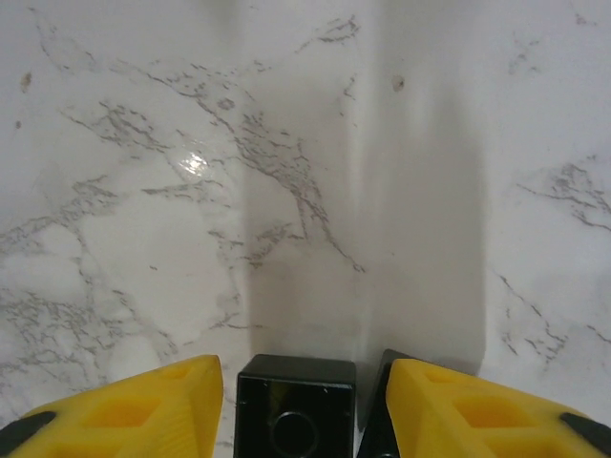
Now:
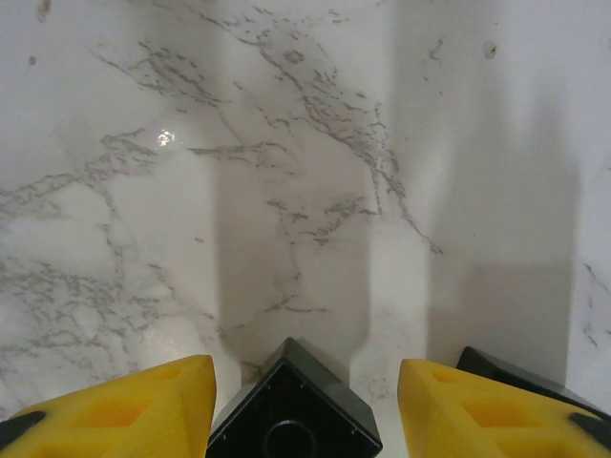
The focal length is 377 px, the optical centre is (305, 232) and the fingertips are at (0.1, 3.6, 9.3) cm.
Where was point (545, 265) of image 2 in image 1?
[460, 278]
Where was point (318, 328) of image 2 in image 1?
[256, 343]
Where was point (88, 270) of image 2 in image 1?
[65, 297]
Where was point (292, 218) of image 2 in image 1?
[230, 245]
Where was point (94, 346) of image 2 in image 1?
[72, 363]
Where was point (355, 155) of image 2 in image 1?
[282, 186]
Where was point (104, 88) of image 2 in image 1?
[73, 143]
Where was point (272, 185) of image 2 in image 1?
[212, 217]
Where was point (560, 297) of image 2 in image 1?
[477, 308]
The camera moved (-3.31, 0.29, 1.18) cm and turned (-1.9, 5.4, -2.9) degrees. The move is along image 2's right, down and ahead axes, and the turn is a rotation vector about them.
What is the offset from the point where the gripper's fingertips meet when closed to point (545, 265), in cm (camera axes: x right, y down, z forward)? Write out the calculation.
In image 1: (460, 278)
Lens distortion: small
With the camera's turn undone = (460, 278) rotated by (1.9, -5.4, 2.9) degrees = (417, 271)
Disparity in x = 417 - 545 = -128 px
Pixels from centre = 417 - 305 = 112 px
Depth = (focal length * move right - pixels from centre * move ahead) / disparity = (377 * (-3.31) - 112 * 1.18) / (-128) = (-1247.87 - 132.16) / (-128) = -1380.03 / (-128) = 10.8 cm
Right of the camera = (x - centre x) * depth / focal length = (545 - 305) * 10.8 / 377 = 6.9 cm
Down from the camera = (y - centre y) * depth / focal length = (265 - 232) * 10.8 / 377 = 0.9 cm
From the fingertips = (right, down, depth) - fingertips = (6.9, 0.9, 10.8) - (0.1, 3.6, 9.3) = (6.8, -2.7, 1.5) cm
Between the fingers? no
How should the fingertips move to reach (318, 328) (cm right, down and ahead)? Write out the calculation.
In image 1: (256, 343)
Lens distortion: small
With the camera's turn undone = (256, 343) rotated by (1.9, -5.4, 2.9) degrees = (215, 328)
Disparity in x = 215 - 318 = -103 px
Pixels from centre = 215 - 305 = -90 px
Depth = (focal length * move right - pixels from centre * move ahead) / disparity = (377 * (-3.31) - (-90) * 1.18) / (-103) = (-1247.87 - (-106.2)) / (-103) = -1141.67 / (-103) = 11.1 cm
Right of the camera = (x - centre x) * depth / focal length = (318 - 305) * 11.1 / 377 = 0.4 cm
Down from the camera = (y - centre y) * depth / focal length = (328 - 232) * 11.1 / 377 = 2.8 cm
From the fingertips = (right, down, depth) - fingertips = (0.4, 2.8, 11.1) - (0.1, 3.6, 9.3) = (0.3, -0.8, 1.8) cm
Between the fingers? no
